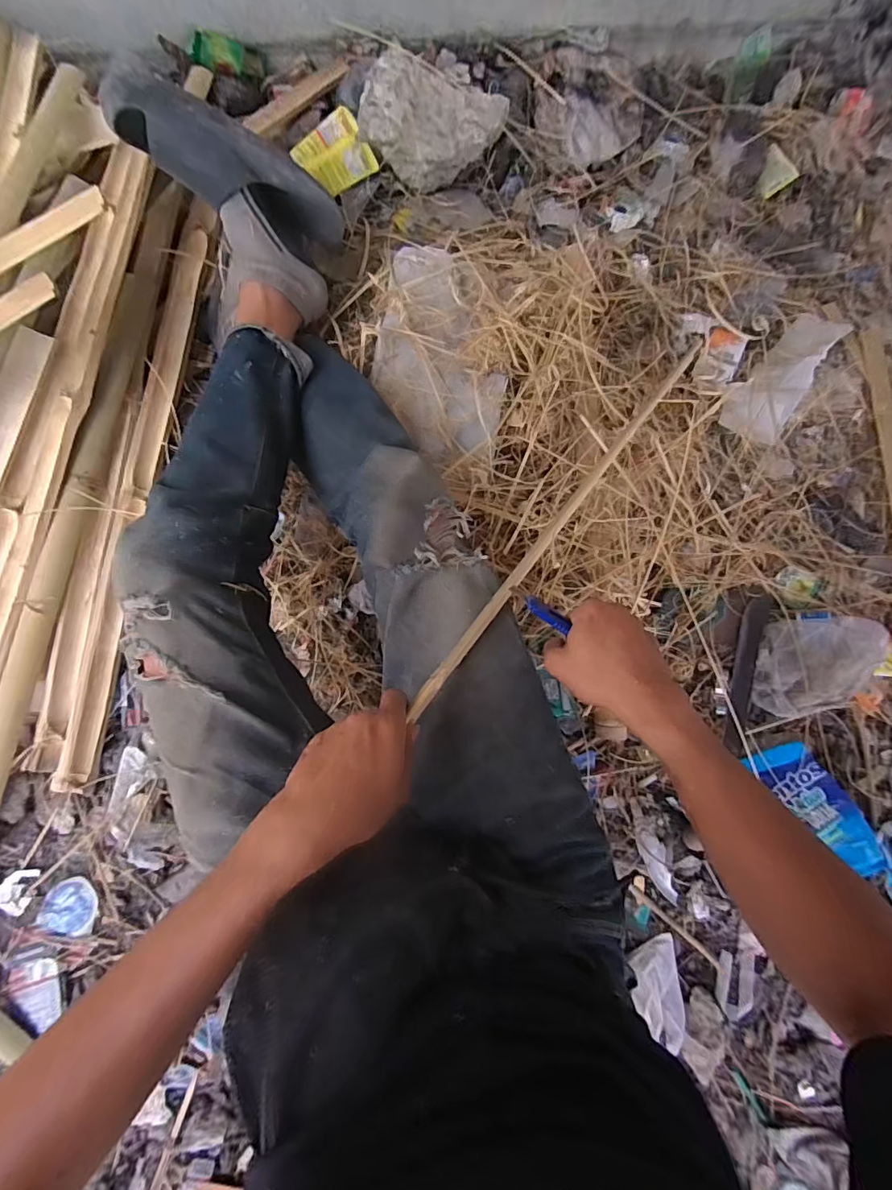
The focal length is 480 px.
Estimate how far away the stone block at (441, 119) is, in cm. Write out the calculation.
Endpoints: (366, 76), (499, 138)
Actual span ≈ 25.1 cm
Apparent span = √((499 - 366)² + (138 - 76)²) = 147 px
Distance = focal length × actual span / apparent span = 480 × 25.1 / 147 = 82.0 cm
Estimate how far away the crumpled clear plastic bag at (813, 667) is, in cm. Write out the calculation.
Endpoints: (756, 661), (885, 660)
Actual span ≈ 20.0 cm
Apparent span = √((885 - 756)² + (661 - 660)²) = 129 px
Distance = focal length × actual span / apparent span = 480 × 20.0 / 129 = 74.4 cm
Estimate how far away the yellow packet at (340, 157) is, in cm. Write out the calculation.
Endpoints: (319, 124), (369, 178)
Actual span ≈ 12.9 cm
Apparent span = √((369 - 319)² + (178 - 124)²) = 74 px
Distance = focal length × actual span / apparent span = 480 × 12.9 / 74 = 83.7 cm
